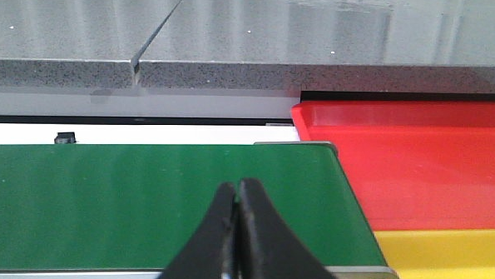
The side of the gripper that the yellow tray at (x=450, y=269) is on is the right.
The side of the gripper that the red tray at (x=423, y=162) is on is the right.
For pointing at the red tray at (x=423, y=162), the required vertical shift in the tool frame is down.
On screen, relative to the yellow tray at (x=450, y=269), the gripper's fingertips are higher.
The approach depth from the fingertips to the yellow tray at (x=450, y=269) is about 0.156 m.
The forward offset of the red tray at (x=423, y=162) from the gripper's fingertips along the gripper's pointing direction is 0.321 m.
